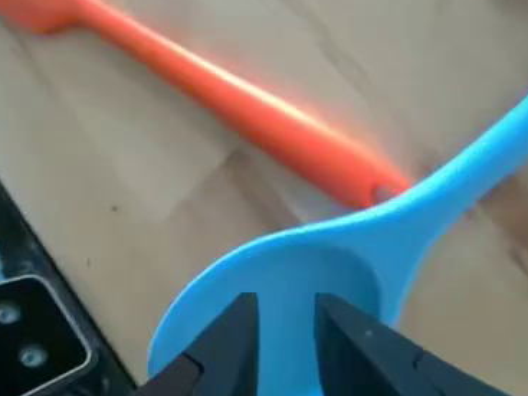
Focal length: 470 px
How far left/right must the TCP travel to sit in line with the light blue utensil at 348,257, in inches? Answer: Right 0.6 in.
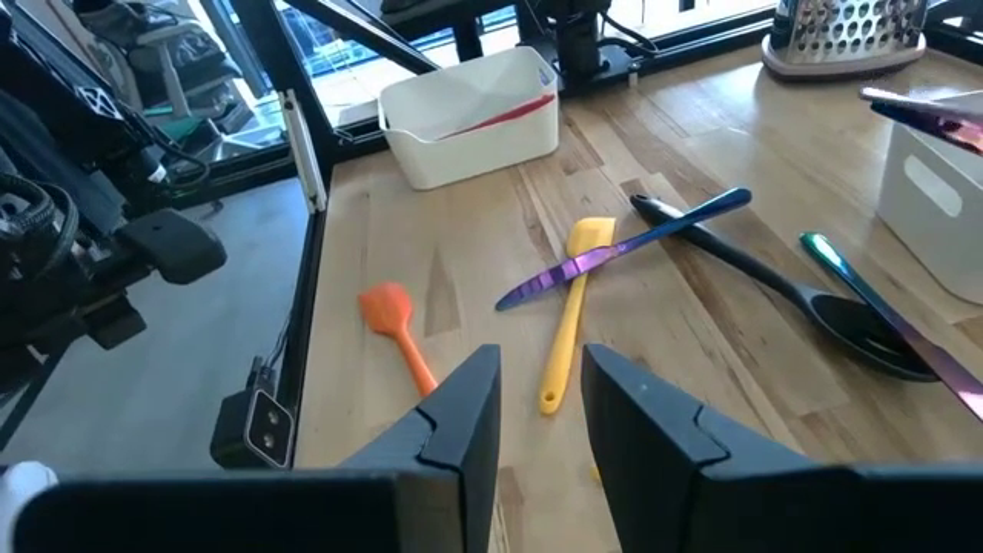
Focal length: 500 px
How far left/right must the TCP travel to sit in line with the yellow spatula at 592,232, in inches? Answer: Right 2.8 in.
